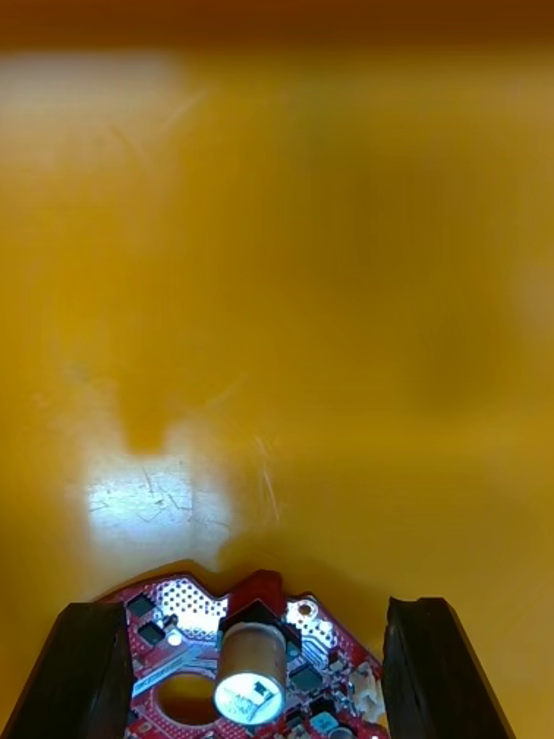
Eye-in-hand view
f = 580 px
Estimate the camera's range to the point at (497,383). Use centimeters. 12.0cm, roughly.
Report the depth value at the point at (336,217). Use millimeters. Around 101mm.
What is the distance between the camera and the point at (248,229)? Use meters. It's roughly 0.100m from the lens.
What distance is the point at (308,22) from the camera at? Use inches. It's about 3.4in away.
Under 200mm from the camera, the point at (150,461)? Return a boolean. True
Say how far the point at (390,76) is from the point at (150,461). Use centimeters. Close to 8.6cm.
